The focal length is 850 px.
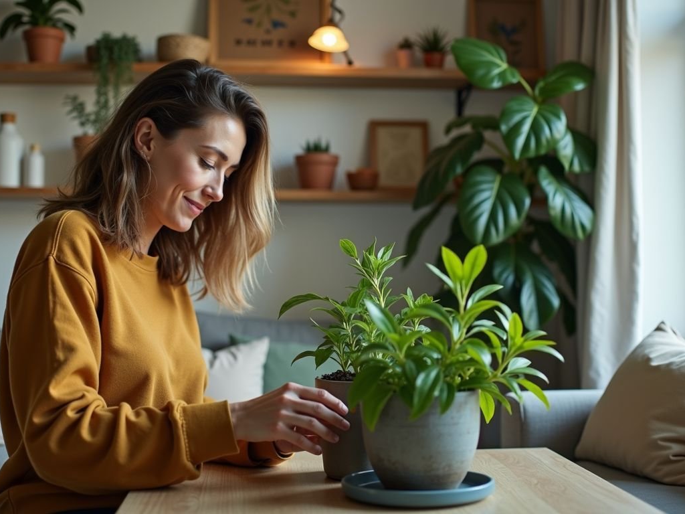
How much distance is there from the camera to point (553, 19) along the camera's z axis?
3954 millimetres

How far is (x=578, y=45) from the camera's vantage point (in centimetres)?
362

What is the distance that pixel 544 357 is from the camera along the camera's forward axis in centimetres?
383

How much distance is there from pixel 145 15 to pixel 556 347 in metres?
2.38

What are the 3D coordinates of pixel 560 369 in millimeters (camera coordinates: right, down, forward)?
(948, 491, 3727)

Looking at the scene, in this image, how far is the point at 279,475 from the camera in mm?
1291

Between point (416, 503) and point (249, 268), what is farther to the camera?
point (249, 268)

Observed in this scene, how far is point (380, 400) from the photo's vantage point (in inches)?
40.6

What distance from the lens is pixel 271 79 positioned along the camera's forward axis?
12.2 ft

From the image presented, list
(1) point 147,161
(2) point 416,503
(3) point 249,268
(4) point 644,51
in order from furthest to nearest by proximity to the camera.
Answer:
(4) point 644,51
(3) point 249,268
(1) point 147,161
(2) point 416,503

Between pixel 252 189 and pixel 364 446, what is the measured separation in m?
0.78

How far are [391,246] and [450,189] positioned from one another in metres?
2.46

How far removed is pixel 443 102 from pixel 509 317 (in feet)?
9.65

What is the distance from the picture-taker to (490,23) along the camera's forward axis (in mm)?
3908

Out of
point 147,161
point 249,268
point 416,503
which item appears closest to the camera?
point 416,503

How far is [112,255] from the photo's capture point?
1.46 m

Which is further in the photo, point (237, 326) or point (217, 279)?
point (237, 326)

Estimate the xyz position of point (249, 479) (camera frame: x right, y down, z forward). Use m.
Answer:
(-0.14, 0.33, 1.26)

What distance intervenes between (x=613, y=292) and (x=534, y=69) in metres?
1.16

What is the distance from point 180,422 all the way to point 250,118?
71 centimetres

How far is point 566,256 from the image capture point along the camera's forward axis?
341cm

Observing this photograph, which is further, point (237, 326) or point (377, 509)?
point (237, 326)

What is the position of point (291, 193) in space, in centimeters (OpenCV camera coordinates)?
(-21, -27, 360)
